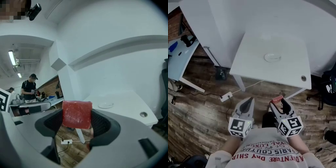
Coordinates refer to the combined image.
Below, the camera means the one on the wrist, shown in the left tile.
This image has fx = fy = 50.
The surface at 110,108 is it farther from camera than the surface at 64,69?
Answer: Nope.
For this image, determine the depth of the surface at 66,59. I need it in millimeters. No need to be exact.
Answer: 919 millimetres.
Depth order question: does the surface at 58,123 come after the surface at 109,91 going away from the camera?
Answer: Nope.
Is the surface at 38,72 nearer the camera than the surface at 72,64, or is it the reverse?
Answer: The surface at 72,64.
In three-dimensional space, how far apart are the surface at 66,59 and the surface at 58,123? I need it in millimeters. No need to be exact.
Answer: 1078 millimetres.
